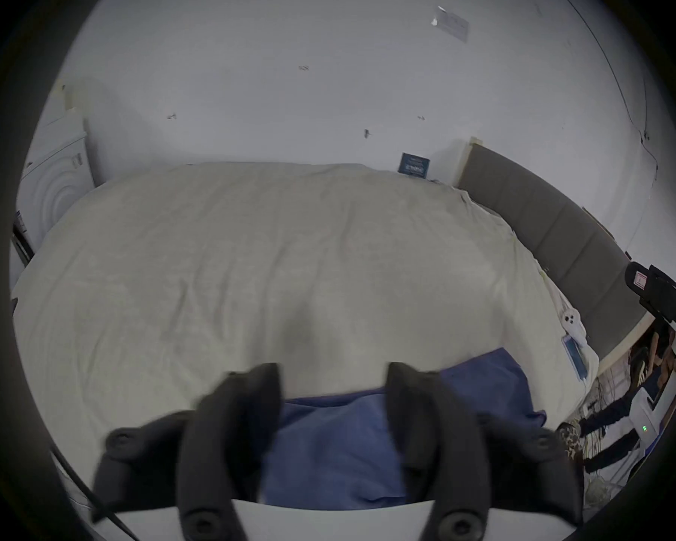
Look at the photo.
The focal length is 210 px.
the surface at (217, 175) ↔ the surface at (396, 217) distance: 68 cm
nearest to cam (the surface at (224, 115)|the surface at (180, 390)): the surface at (180, 390)
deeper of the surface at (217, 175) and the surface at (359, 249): the surface at (217, 175)
